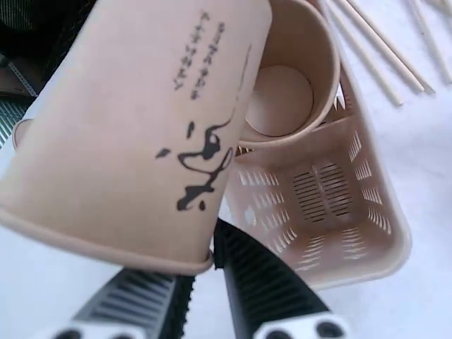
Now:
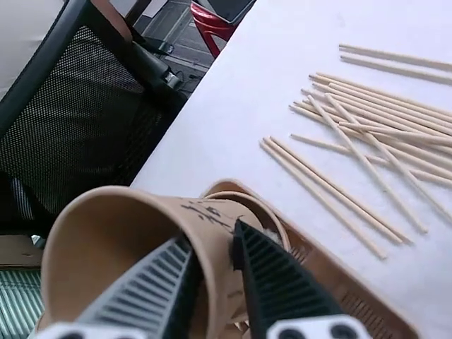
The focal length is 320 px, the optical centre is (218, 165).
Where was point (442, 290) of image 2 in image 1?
[447, 142]
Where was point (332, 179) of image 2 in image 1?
[369, 11]
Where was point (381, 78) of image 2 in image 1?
out of view
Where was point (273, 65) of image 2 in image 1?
out of view
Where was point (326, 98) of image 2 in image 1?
out of view
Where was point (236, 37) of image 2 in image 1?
out of view
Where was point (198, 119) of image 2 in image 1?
out of view
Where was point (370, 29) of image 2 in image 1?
out of view
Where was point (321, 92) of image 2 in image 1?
out of view
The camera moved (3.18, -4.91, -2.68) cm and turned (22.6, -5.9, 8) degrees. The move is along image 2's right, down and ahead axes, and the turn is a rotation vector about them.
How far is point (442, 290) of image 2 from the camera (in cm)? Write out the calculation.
Match in image 1: (447, 142)
Lens distortion: small
Without the rotation = (447, 142) rotated by (-22.6, 5.9, -8) degrees = (513, 236)
Disparity in x = 513 - 442 = 71 px
Pixels from centre = 513 - 218 = 295 px
Depth = (focal length * move right - pixels from centre * move ahead) / disparity = (320 * 3.18 - 295 * (-2.68)) / 71 = (1017.6 - (-790.6)) / 71 = 1808.2 / 71 = 25.5 cm
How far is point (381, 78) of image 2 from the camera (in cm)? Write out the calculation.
Match in image 1: out of view, so can't triangulate
Estimated depth: about 32.8 cm
